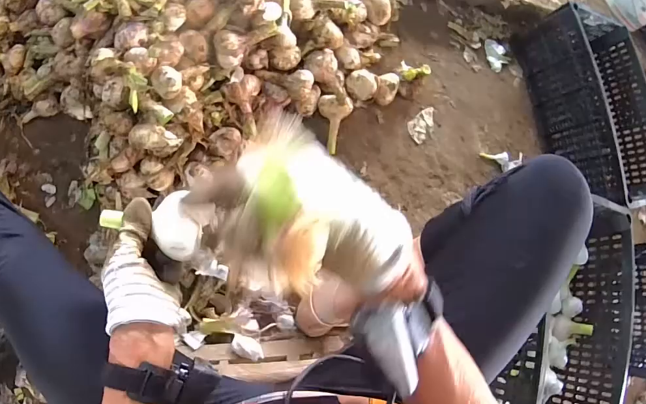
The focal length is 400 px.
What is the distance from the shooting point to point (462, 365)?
28.8 cm

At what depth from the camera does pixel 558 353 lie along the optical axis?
695mm

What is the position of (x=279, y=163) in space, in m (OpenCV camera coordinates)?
(-0.025, -0.023, 0.233)

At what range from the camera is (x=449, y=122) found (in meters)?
0.787

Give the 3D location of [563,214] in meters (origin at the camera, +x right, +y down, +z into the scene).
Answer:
(0.244, 0.002, 0.353)

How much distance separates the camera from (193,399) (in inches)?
12.61

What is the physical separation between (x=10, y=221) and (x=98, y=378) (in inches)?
9.94

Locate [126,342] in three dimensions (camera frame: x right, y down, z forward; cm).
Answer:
(-16.0, 11.5, 28.9)

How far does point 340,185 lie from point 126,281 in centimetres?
20.5

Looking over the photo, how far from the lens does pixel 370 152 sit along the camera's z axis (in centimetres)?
72.4

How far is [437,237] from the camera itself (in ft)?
1.483

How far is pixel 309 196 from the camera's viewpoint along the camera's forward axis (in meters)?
0.213

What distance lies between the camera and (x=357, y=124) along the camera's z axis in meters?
0.728

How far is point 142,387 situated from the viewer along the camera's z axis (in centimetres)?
27.8
